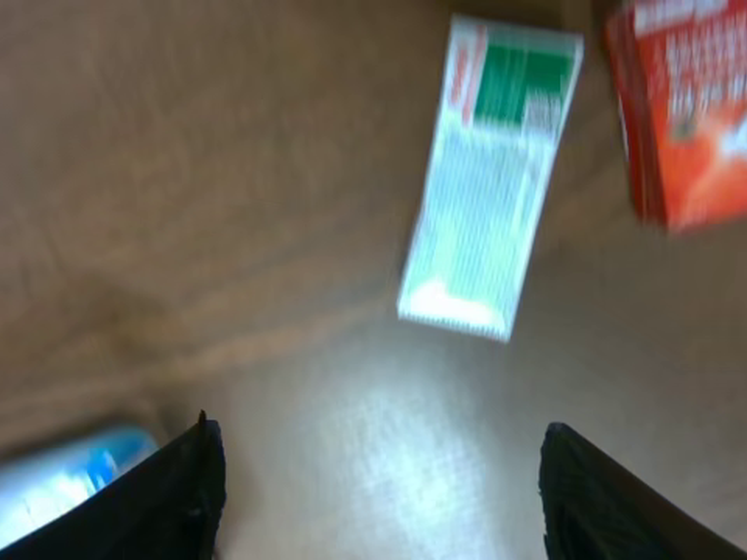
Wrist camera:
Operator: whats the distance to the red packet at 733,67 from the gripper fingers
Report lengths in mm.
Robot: 185 millimeters
